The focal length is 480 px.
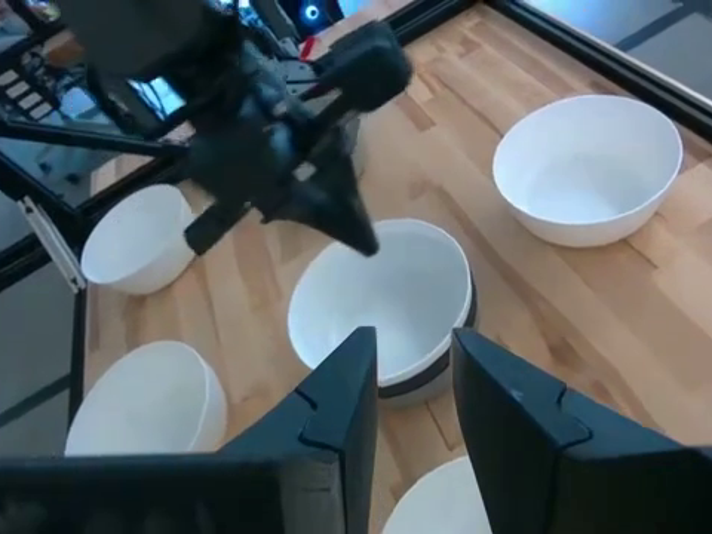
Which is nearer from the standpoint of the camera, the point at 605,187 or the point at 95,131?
the point at 605,187

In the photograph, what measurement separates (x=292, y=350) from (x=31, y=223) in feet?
1.588

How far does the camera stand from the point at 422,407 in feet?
1.384

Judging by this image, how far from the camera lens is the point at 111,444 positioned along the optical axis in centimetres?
50.5

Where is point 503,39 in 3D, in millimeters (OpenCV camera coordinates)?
(208, -321, 667)

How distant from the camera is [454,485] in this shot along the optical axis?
33.4cm

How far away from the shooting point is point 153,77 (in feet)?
0.759

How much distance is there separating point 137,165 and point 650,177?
772 millimetres

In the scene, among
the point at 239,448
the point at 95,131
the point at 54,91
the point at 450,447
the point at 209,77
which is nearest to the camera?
the point at 239,448

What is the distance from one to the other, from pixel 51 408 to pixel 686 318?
2.405 ft

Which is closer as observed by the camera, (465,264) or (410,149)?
(465,264)

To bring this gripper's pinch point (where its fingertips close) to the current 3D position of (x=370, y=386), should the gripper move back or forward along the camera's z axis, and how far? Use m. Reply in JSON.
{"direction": "back", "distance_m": 0.028}

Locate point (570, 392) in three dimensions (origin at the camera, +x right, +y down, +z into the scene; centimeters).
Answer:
(3.3, 1.9, 7.3)

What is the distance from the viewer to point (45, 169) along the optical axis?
0.755m

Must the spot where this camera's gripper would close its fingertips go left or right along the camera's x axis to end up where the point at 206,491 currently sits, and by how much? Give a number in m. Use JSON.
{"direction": "left", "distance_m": 0.027}

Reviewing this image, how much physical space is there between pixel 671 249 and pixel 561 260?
91 millimetres

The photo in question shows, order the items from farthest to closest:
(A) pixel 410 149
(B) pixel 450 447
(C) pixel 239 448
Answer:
(A) pixel 410 149 → (B) pixel 450 447 → (C) pixel 239 448

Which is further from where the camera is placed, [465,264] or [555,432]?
[465,264]

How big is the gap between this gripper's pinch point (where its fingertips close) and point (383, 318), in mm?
319

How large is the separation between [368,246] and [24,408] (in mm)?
607

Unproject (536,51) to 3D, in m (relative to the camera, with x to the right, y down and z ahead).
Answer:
(0.239, -0.286, 0.626)

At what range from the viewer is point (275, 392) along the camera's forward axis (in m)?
0.490

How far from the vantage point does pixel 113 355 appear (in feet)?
2.021

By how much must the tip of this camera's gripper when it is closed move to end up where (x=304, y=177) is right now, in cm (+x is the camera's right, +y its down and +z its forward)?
(-4.9, -7.6, 20.6)

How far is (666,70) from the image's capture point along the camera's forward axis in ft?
5.430

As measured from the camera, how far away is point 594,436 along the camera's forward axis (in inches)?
2.36

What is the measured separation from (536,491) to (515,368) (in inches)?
0.85
